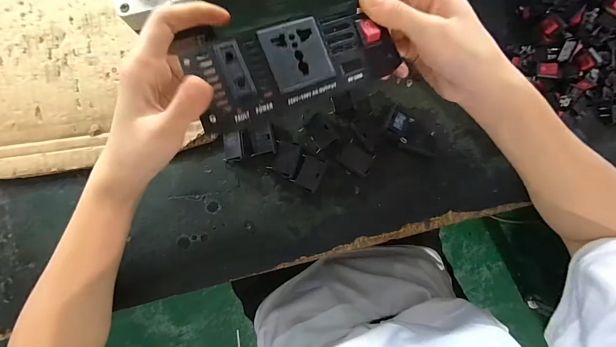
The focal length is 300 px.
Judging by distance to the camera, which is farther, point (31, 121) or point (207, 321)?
point (207, 321)

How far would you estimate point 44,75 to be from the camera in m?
0.295

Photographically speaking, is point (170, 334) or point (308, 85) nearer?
point (308, 85)

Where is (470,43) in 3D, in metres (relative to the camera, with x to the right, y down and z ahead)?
(0.107, -0.085, 0.197)

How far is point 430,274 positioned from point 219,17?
40.6cm

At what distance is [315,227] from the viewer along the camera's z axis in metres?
0.305

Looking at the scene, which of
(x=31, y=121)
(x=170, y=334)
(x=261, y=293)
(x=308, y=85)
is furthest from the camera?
(x=170, y=334)

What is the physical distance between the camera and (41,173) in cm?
28.5

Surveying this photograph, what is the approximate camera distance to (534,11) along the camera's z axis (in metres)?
0.310

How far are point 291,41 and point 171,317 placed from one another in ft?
3.425

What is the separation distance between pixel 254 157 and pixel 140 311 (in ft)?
3.069

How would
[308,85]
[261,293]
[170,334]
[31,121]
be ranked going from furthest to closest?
1. [170,334]
2. [261,293]
3. [31,121]
4. [308,85]

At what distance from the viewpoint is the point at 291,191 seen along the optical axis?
306 mm

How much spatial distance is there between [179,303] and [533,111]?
3.476 feet

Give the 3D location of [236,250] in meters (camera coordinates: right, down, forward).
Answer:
(-0.071, 0.077, 0.298)

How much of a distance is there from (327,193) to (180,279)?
166 millimetres

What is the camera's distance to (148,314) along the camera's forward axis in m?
0.960

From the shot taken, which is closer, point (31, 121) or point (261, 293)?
point (31, 121)

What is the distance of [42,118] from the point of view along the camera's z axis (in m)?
0.293

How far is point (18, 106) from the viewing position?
29.2 cm

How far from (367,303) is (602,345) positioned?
22.6 cm

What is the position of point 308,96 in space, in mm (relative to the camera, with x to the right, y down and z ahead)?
(0, -52, 201)

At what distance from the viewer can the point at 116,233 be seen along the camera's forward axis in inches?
9.13
